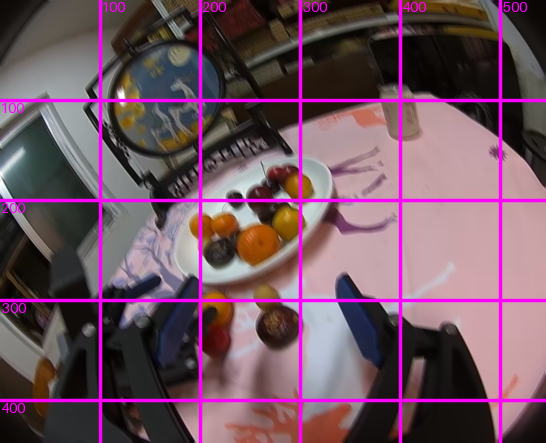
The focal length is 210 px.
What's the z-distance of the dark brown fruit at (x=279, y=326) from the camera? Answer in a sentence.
In camera coordinates, the dark brown fruit at (x=279, y=326) has a depth of 162 millimetres.

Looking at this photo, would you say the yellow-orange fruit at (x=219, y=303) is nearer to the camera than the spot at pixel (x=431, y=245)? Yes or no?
no

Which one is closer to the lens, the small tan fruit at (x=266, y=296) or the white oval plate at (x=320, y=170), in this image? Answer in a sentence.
From the camera's viewpoint, the closer of the small tan fruit at (x=266, y=296) and the white oval plate at (x=320, y=170) is the small tan fruit.

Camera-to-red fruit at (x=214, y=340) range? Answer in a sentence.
The red fruit at (x=214, y=340) lies at roughly 176 millimetres from the camera.

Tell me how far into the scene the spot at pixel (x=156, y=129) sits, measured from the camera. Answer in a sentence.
From where the picture was taken, the spot at pixel (x=156, y=129) is about 425 millimetres away.

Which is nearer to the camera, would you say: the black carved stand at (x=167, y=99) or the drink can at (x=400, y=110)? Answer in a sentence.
Weighing the black carved stand at (x=167, y=99) against the drink can at (x=400, y=110) for camera distance, the nearer is the drink can.

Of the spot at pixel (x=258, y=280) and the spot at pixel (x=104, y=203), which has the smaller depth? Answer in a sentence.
Comparing the spot at pixel (x=258, y=280) with the spot at pixel (x=104, y=203), the nearer to the camera is the spot at pixel (x=258, y=280).

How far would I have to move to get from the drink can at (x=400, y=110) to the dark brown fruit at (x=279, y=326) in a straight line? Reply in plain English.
Straight-line distance, the drink can at (x=400, y=110) to the dark brown fruit at (x=279, y=326): 355 millimetres.

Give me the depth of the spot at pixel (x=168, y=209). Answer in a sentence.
By my estimate, the spot at pixel (x=168, y=209) is 554 millimetres from the camera.

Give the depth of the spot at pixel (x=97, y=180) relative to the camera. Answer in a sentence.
From the viewpoint of this photo, the spot at pixel (x=97, y=180) is 1012 millimetres away.

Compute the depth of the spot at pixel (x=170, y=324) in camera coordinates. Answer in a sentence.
The image puts the spot at pixel (x=170, y=324) at a depth of 74 millimetres.

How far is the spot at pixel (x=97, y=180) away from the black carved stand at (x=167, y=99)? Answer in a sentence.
The straight-line distance between the spot at pixel (x=97, y=180) and the black carved stand at (x=167, y=99) is 1084 millimetres.

